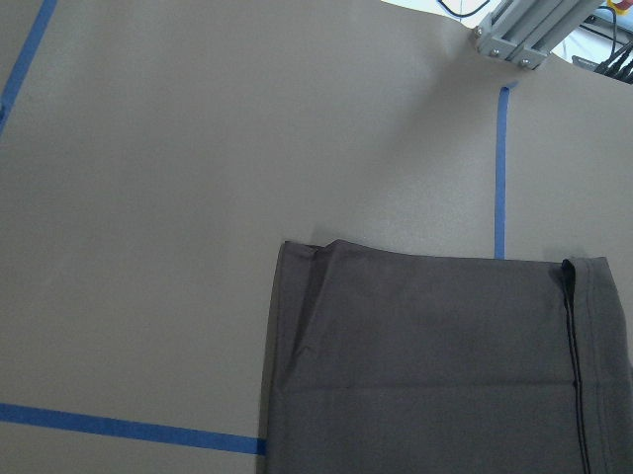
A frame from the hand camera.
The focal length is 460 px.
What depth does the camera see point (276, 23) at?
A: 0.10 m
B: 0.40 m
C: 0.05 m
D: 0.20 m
B
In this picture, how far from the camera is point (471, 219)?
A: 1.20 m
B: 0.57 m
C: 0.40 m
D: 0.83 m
C
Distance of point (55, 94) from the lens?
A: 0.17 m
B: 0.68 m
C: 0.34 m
C
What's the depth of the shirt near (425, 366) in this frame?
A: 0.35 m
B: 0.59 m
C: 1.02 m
A
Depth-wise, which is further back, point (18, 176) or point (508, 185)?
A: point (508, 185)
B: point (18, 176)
A
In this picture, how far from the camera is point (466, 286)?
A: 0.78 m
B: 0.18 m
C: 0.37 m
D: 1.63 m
C
